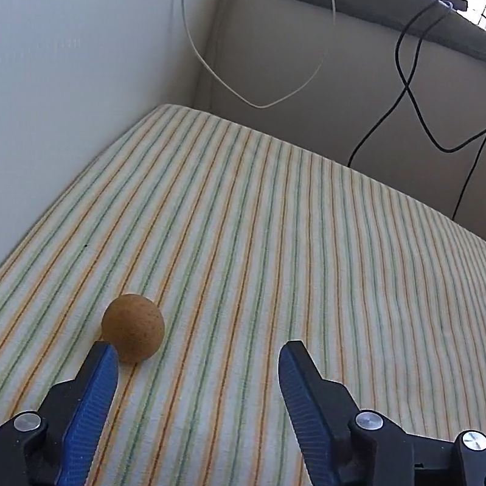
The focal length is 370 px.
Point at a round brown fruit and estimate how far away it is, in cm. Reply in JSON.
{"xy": [133, 328], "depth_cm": 13.2}
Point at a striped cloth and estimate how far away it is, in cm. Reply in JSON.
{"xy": [267, 238], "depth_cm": 20.8}
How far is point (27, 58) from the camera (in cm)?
11.6
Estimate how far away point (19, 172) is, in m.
0.146
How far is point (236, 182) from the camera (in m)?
0.237
